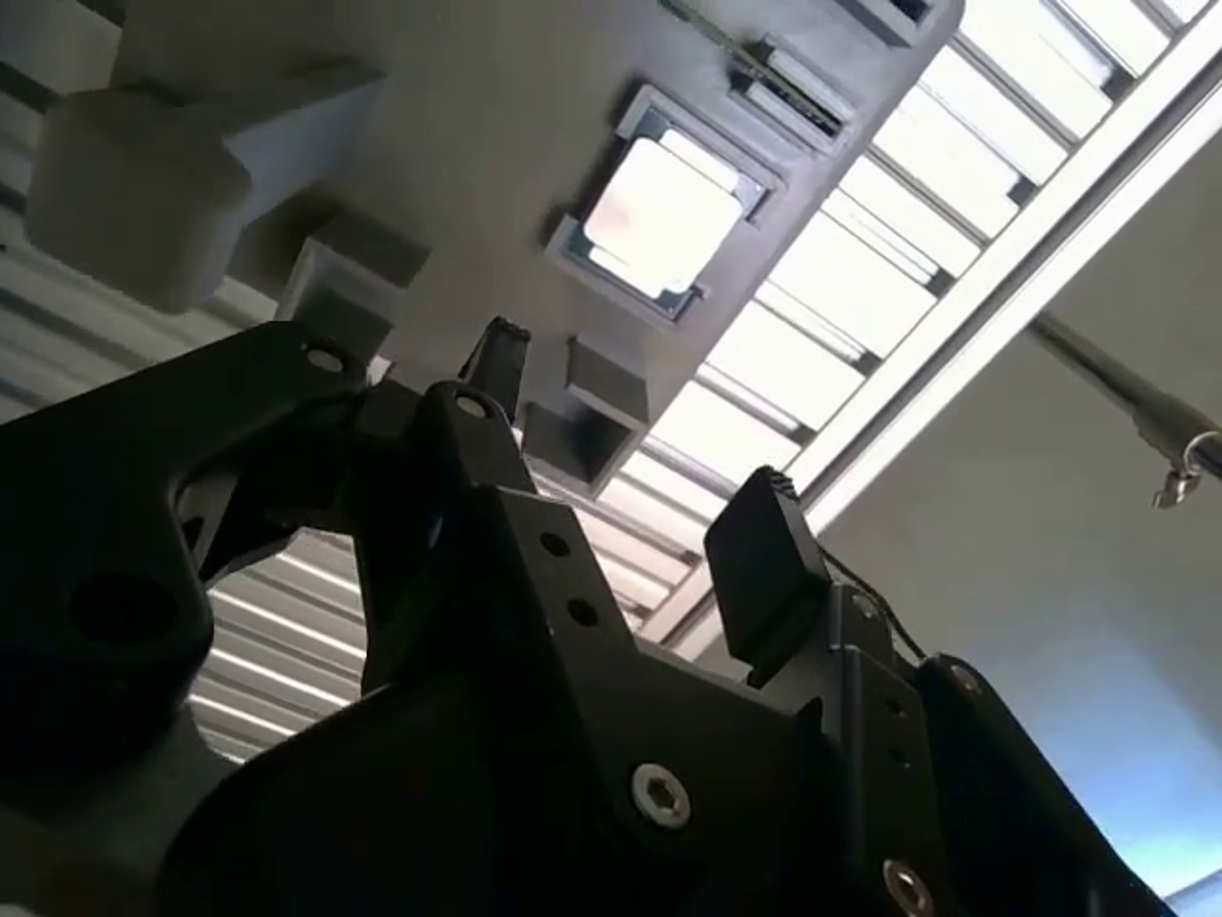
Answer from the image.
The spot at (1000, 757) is 21 centimeters above the tabletop.
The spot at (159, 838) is 24 centimeters above the tabletop.
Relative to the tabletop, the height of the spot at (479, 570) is 20 centimeters.
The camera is 27 centimeters above the tabletop.
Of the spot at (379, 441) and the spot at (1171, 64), the spot at (1171, 64) is lower.
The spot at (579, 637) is 22 centimeters above the tabletop.
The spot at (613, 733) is 23 centimeters above the tabletop.
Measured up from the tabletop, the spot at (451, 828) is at 23 centimeters.
